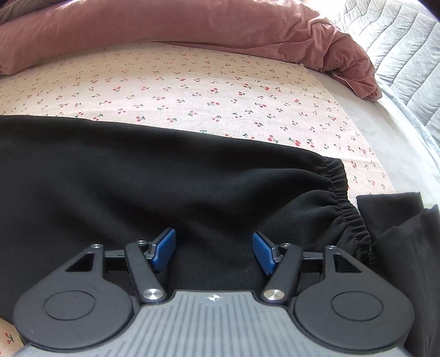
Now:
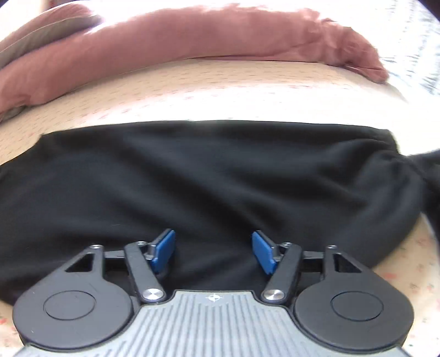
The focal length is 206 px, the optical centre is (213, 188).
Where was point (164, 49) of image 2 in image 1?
[126, 30]
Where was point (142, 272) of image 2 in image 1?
on the gripper
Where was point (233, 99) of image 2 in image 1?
[163, 94]
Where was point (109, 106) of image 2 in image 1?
[50, 90]
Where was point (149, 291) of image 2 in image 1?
on the gripper
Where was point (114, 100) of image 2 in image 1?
[59, 82]
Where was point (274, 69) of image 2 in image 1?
[239, 63]
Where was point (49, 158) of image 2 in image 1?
out of view
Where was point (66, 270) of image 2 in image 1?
on the gripper
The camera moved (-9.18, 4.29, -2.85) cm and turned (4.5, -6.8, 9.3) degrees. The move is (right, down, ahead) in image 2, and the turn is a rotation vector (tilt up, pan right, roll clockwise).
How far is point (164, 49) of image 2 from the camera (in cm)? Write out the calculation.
Same point in image 1: (126, 30)
Lens distortion: too large to triangulate
Estimated depth: about 42.6 cm
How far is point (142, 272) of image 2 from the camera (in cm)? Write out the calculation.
Same point in image 1: it moves with the camera, so can't triangulate
Estimated depth: about 6.9 cm
